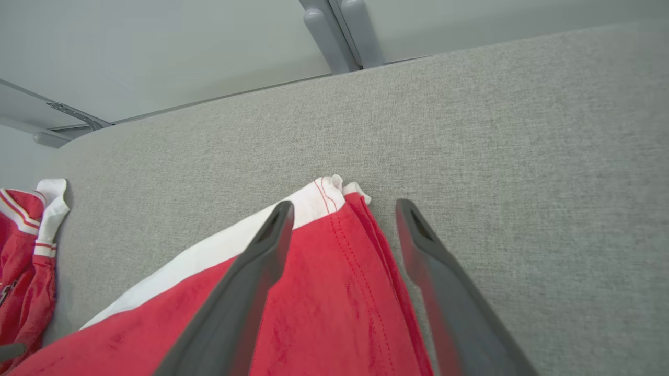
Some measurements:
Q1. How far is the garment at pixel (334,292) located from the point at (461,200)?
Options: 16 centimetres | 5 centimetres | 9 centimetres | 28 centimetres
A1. 9 centimetres

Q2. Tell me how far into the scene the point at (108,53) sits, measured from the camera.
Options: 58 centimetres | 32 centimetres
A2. 58 centimetres

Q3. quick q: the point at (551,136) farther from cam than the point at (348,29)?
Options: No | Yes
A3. No

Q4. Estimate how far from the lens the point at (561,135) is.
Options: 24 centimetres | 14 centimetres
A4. 14 centimetres

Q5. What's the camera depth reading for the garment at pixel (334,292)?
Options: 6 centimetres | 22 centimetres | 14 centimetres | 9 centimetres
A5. 14 centimetres

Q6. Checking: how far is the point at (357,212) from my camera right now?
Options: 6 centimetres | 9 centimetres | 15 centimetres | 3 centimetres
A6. 15 centimetres

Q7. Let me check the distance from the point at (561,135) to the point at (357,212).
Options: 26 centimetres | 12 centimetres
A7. 12 centimetres

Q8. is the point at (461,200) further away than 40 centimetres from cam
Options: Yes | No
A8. No

